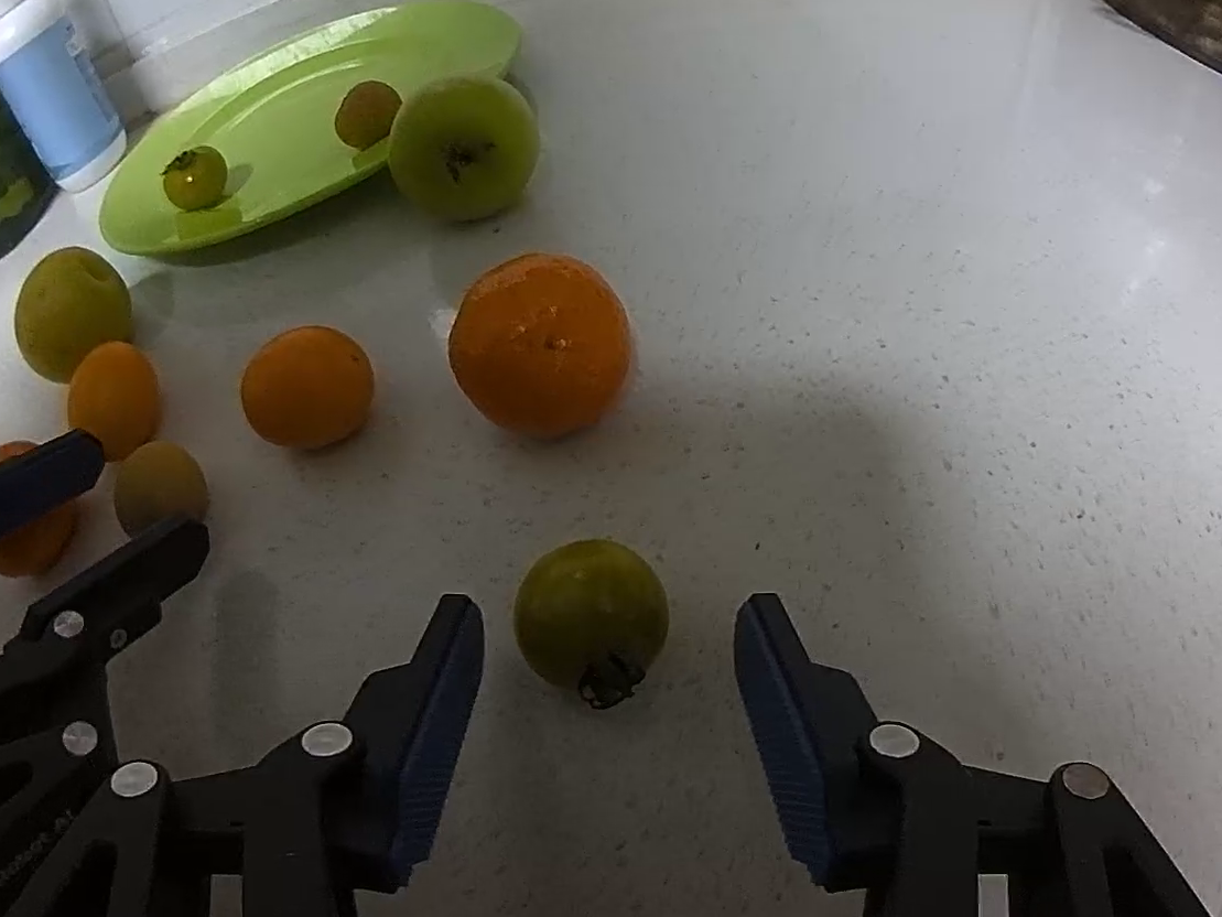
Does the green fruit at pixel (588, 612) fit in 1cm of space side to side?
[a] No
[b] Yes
[a] No
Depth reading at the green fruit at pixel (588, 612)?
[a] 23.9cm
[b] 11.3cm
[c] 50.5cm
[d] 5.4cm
[b] 11.3cm
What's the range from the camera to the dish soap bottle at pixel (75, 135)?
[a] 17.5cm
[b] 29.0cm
[b] 29.0cm
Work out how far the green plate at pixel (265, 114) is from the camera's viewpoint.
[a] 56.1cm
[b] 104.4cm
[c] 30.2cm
[c] 30.2cm
